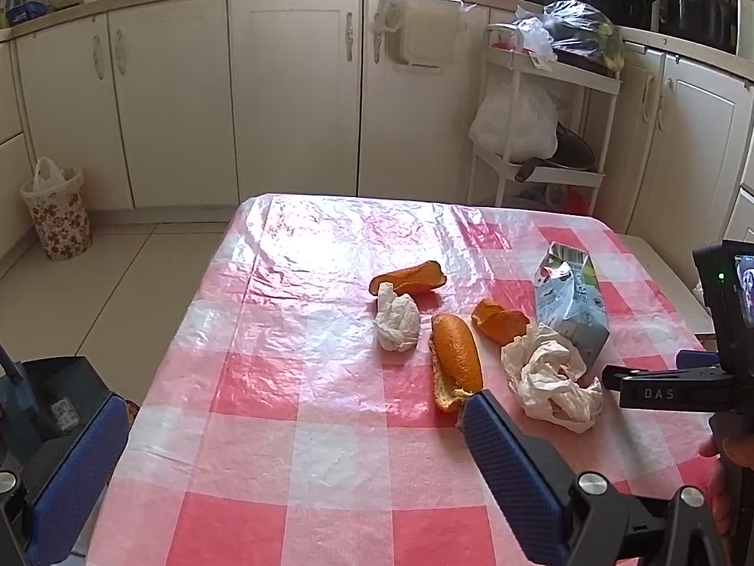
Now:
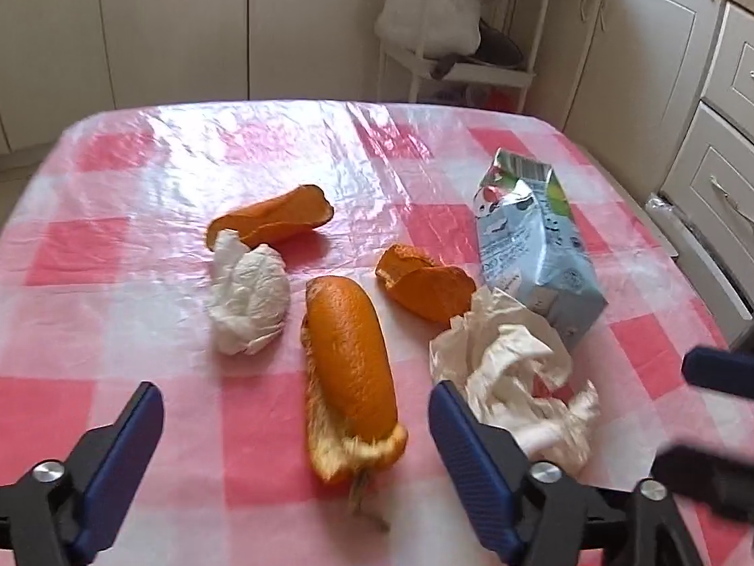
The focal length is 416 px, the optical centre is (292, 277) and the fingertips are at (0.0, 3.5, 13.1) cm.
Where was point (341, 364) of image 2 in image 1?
[454, 354]
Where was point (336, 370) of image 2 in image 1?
[450, 357]
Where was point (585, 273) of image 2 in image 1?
[596, 315]
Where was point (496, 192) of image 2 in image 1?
[548, 270]
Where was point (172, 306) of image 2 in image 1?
[348, 325]
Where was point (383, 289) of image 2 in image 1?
[476, 326]
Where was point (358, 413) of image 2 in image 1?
[462, 378]
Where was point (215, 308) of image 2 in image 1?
[382, 324]
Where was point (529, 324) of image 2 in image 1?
[559, 340]
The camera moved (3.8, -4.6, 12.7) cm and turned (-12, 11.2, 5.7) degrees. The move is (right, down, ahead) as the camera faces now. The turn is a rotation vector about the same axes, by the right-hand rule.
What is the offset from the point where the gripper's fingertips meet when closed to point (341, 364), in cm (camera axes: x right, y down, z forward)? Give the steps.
Match in image 1: (454, 354)
Lens distortion: small
With the camera's turn undone = (454, 354) rotated by (12, -11.2, -5.7) degrees = (367, 253)
Disparity in y = 253 - 364 = -111 px
Pixels from centre = 253 - 277 = -24 px
Depth = (focal length · move down - pixels from centre · move ahead) / disparity = (416 · (-4.6) - (-24) · 12.7) / (-111) = (-1913.6 - (-304.8)) / (-111) = -1608.8 / (-111) = 14.5 cm
Right of the camera = (x - centre x) · depth / focal length = (341 - 292) · 14.5 / 416 = 1.7 cm
Down from the camera = (y - centre y) · depth / focal length = (364 - 277) · 14.5 / 416 = 3.0 cm
From the fingertips = (right, down, depth) - fingertips = (1.7, 3.0, 14.5) - (0.0, 3.5, 13.1) = (1.7, -0.5, 1.4) cm
Would closing now pinch that exact spot? maybe
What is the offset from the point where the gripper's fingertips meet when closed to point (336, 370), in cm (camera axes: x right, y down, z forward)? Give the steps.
Match in image 1: (450, 357)
Lens distortion: small
With the camera's turn undone = (450, 357) rotated by (12, -11.2, -5.7) degrees = (363, 256)
Disparity in y = 256 - 370 = -114 px
Pixels from centre = 256 - 277 = -21 px
Depth = (focal length · move down - pixels from centre · move ahead) / disparity = (416 · (-4.6) - (-21) · 12.7) / (-114) = (-1913.6 - (-266.7)) / (-114) = -1646.9 / (-114) = 14.4 cm
Right of the camera = (x - centre x) · depth / focal length = (336 - 292) · 14.4 / 416 = 1.5 cm
Down from the camera = (y - centre y) · depth / focal length = (370 - 277) · 14.4 / 416 = 3.2 cm
From the fingertips = (right, down, depth) - fingertips = (1.5, 3.2, 14.4) - (0.0, 3.5, 13.1) = (1.5, -0.3, 1.3) cm
Would closing now pinch that exact spot? maybe
